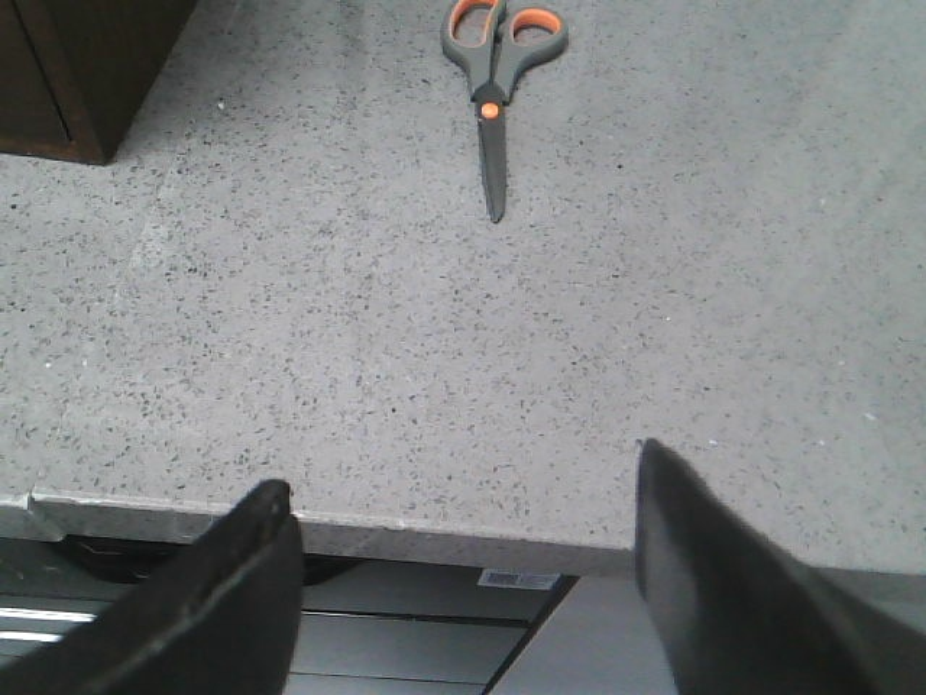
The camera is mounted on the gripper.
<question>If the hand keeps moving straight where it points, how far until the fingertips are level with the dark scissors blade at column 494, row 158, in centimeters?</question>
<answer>29.5</answer>
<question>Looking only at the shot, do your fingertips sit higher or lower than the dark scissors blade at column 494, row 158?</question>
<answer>Lower.</answer>
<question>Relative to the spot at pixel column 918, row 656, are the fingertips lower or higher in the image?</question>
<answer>Higher.</answer>
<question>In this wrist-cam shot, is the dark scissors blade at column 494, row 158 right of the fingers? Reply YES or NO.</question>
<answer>YES.</answer>
